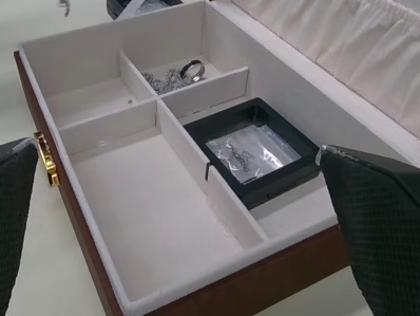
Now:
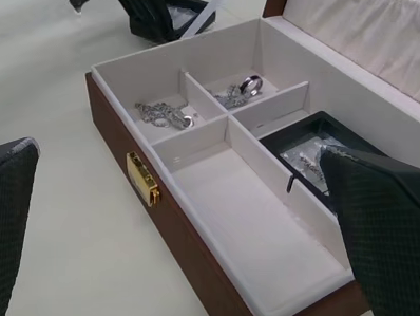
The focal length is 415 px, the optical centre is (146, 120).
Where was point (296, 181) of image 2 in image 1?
[211, 168]
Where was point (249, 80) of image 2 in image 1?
[190, 65]
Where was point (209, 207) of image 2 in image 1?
[125, 193]
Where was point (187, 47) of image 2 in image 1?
[125, 26]
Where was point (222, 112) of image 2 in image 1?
[151, 96]
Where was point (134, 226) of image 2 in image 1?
[46, 210]
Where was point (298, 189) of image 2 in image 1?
[213, 177]
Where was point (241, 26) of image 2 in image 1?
[184, 9]
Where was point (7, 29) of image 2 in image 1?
out of view
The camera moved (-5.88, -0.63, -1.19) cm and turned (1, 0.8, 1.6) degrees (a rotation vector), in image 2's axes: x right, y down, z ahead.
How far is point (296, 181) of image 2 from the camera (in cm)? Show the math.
Match in image 1: (211, 168)
Lens distortion: small
With the camera's turn undone = (211, 168) rotated by (-1, -0.8, -1.6) degrees = (207, 173)
Disparity in x = 207 - 296 = -89 px
Pixels from centre = 207 - 146 = 61 px
Depth = (focal length * move right - pixels from centre * move ahead) / disparity = (415 * (-5.88) - 61 * (-1.19)) / (-89) = (-2440.2 - (-72.59)) / (-89) = -2367.61 / (-89) = 26.6 cm
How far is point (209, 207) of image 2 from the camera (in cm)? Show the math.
Match in image 1: (125, 193)
Lens distortion: small
With the camera's turn undone = (125, 193) rotated by (-1, -0.8, -1.6) degrees = (121, 201)
Disparity in x = 121 - 209 = -88 px
Pixels from centre = 121 - 146 = -25 px
Depth = (focal length * move right - pixels from centre * move ahead) / disparity = (415 * (-5.88) - (-25) * (-1.19)) / (-88) = (-2440.2 - 29.75) / (-88) = -2469.95 / (-88) = 28.1 cm
